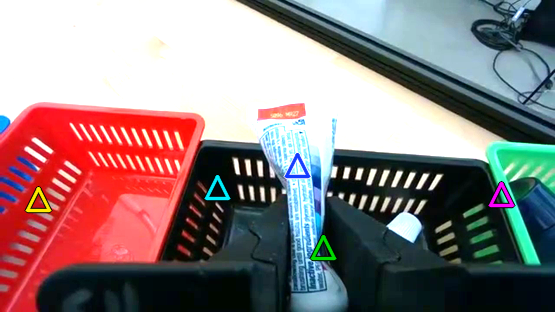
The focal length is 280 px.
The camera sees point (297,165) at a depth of 0.091m.
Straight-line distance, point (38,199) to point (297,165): 0.182m.
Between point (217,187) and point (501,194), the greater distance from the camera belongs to point (217,187).
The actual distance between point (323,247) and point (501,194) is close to 0.101m.
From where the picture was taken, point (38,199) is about 0.177m away.
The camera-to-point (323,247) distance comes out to 0.090m.
